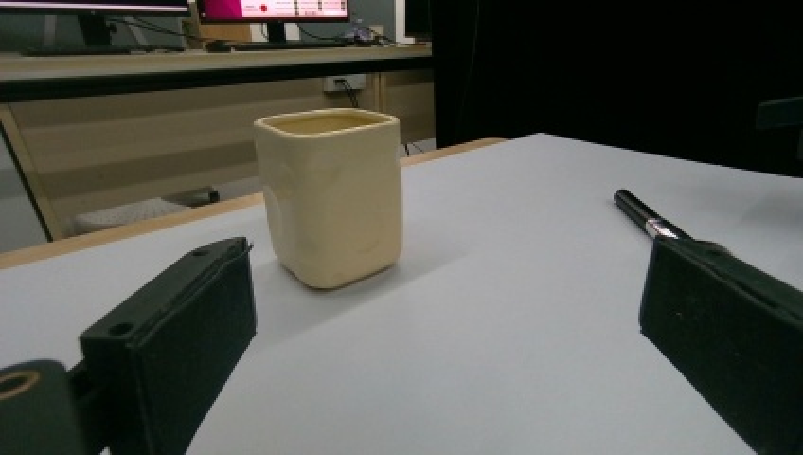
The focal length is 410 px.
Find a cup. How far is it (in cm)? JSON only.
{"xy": [330, 169], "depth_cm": 24.5}
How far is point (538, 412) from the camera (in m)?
0.189
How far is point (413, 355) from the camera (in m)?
0.224
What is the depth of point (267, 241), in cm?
35.5
